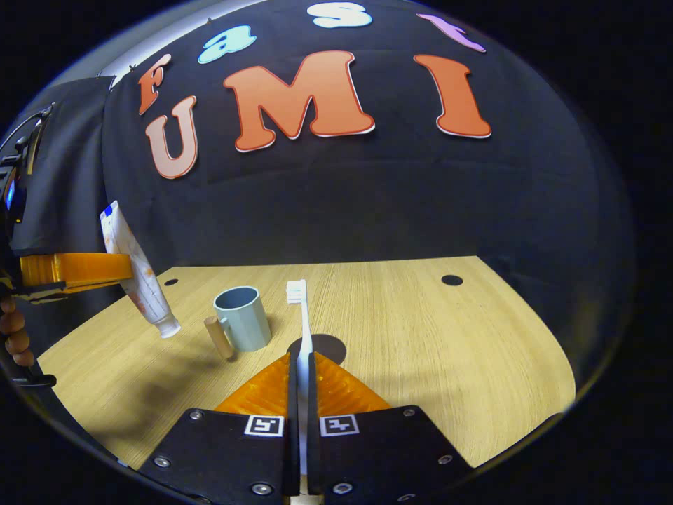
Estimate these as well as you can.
The cup at (242, 319) appears at a camera distance of two hundred seventy-nine millimetres.
The table at (444, 351) appears at a camera distance of two hundred sixty-eight millimetres.
Pixel (270, 100) appears at a camera distance of four hundred ten millimetres.
Pixel (428, 153) appears at a camera distance of four hundred twenty-eight millimetres.
Pixel (332, 385) appears at a camera distance of ninety-eight millimetres.
Pixel (453, 133) appears at a camera distance of three hundred eighty-seven millimetres.
Looking at pixel (180, 182) and pixel (427, 290), the one further back is pixel (180, 182).
